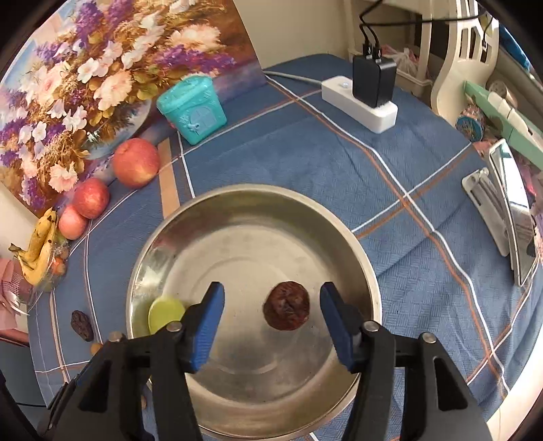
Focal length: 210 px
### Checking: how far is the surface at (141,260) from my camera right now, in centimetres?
18.6

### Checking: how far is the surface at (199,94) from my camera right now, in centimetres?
22.0

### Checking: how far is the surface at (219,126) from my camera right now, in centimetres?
28.1

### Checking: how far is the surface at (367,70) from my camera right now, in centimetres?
16.1

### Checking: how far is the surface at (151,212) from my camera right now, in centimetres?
24.2

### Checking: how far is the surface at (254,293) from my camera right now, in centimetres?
18.2

